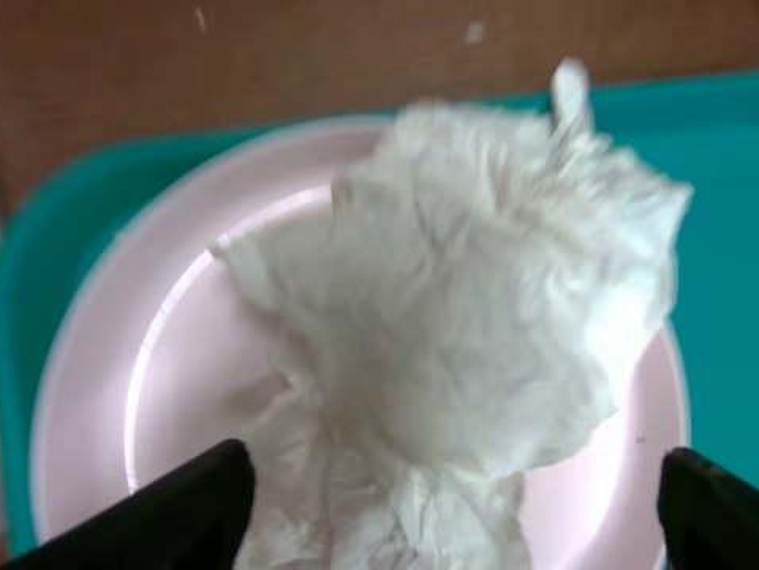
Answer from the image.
Please tell me the depth of the large white plate at x=157, y=385 as seen from the camera. Depth: 15.2 centimeters.
Which direction, left or right, aligns the end effector with the large white plate at x=157, y=385? Easy: left.
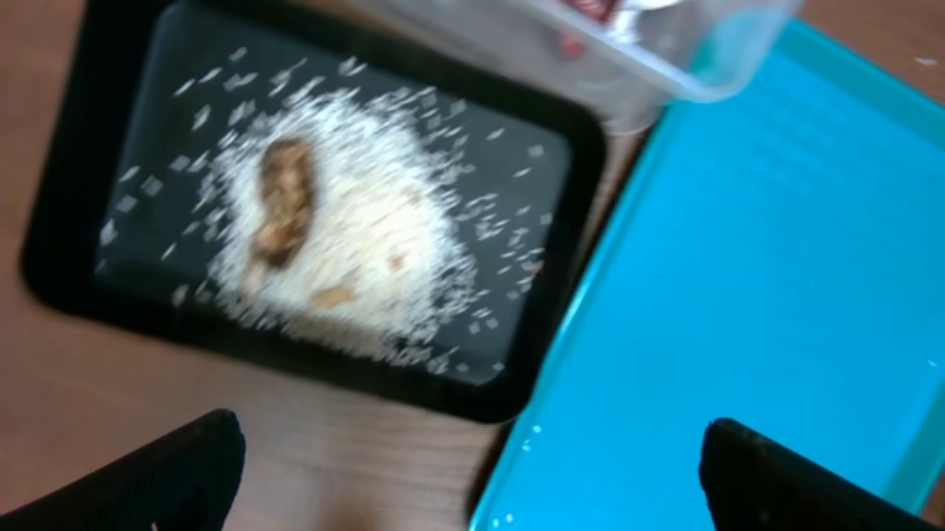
Please tell me the depth of the black tray at x=112, y=130 as seen from the camera. Depth: 25.7 centimeters.
Which direction, left or right, aligns the end effector with the black tray at x=112, y=130? Easy: left.
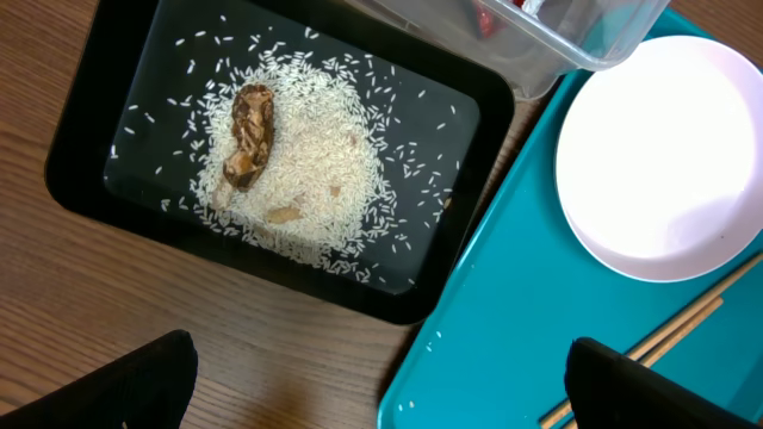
Please tell me the depth of the white plate at x=661, y=149 as seen from the camera. Depth: 30.7 centimeters.
Which direction, left or right, aligns the end effector with the small brown food scrap at x=253, y=130? Easy: left.
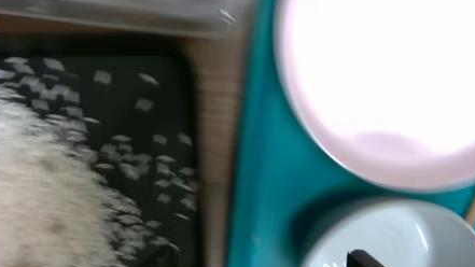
Please tell me the depth of the white plate at x=431, y=34 as seen from the camera. Depth: 21.8 centimeters.
Which direction, left or right, aligns the end effector with the white plate at x=431, y=34? Easy: right.
